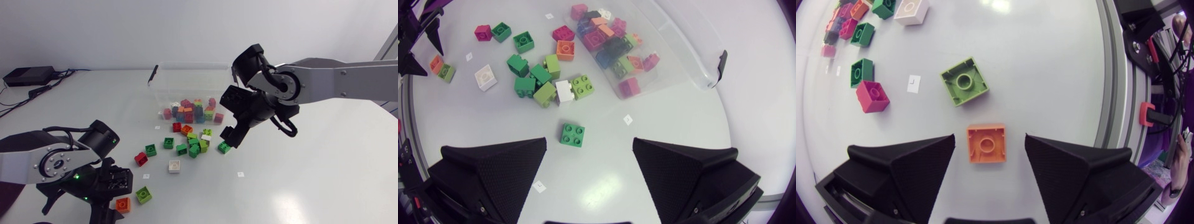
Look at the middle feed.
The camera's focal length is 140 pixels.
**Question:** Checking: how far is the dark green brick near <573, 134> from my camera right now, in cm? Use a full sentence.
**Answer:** The distance between the lens and the dark green brick near <573, 134> is 20.5 cm.

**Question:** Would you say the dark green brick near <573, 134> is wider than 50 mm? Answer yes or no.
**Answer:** no

